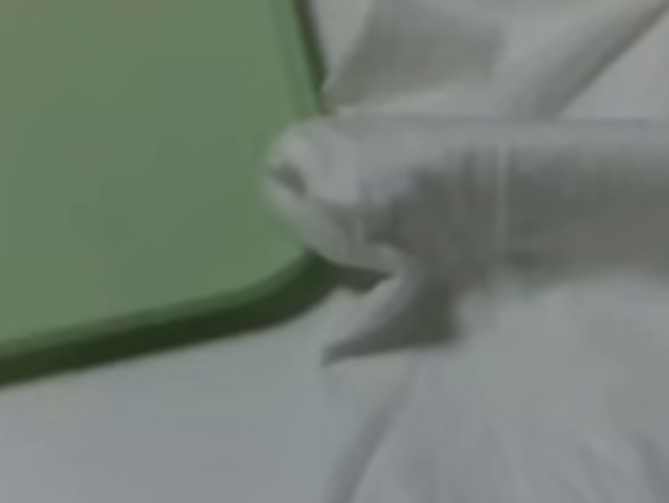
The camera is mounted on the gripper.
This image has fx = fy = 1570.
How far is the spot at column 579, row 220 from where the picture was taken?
402 mm.
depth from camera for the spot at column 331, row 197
I'd say 385 mm.
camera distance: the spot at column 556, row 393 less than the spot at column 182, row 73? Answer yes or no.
Yes
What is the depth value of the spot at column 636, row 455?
Its depth is about 382 mm.
